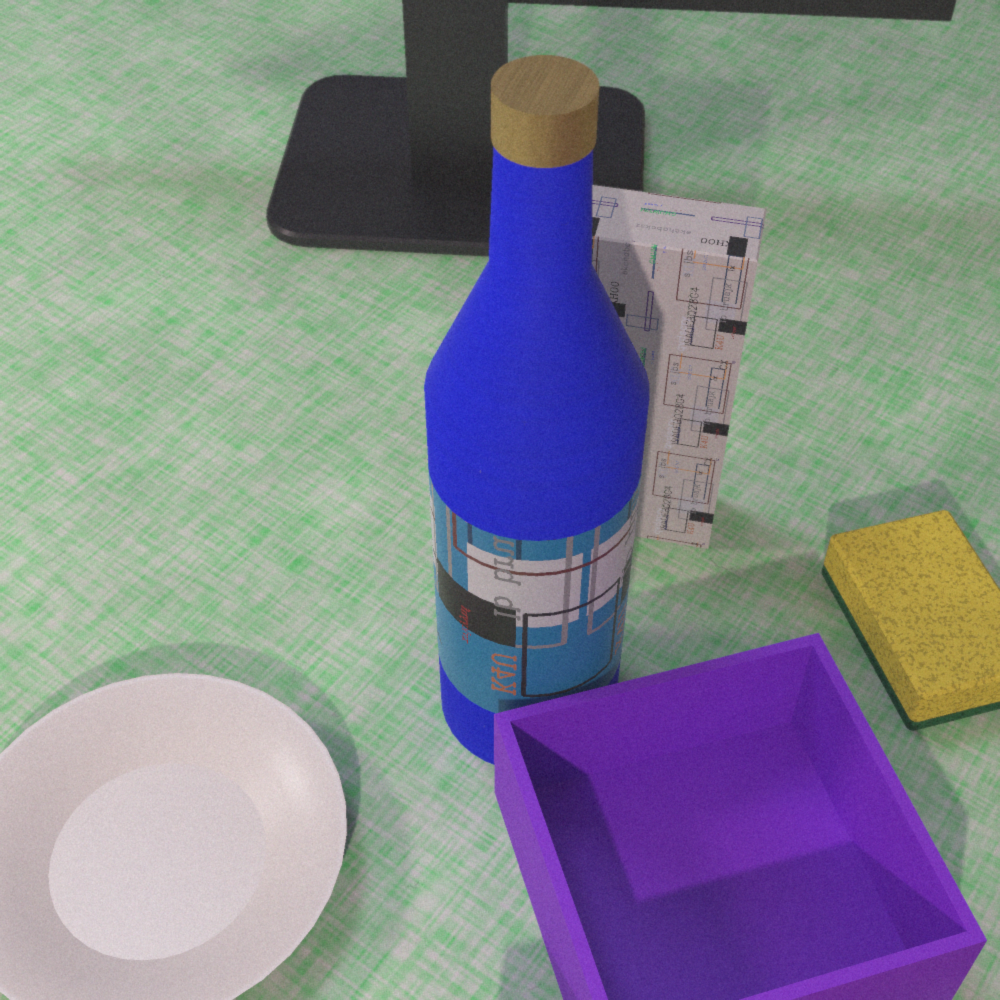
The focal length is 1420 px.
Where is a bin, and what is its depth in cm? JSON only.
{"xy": [727, 840], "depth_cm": 56.8}
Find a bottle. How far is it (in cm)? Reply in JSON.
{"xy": [534, 427], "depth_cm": 44.7}
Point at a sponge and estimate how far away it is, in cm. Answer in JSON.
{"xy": [921, 615], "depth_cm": 61.1}
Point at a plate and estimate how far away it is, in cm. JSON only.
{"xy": [163, 842], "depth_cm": 56.6}
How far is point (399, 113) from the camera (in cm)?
89.4
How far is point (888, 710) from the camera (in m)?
0.612
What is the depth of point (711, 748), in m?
0.596
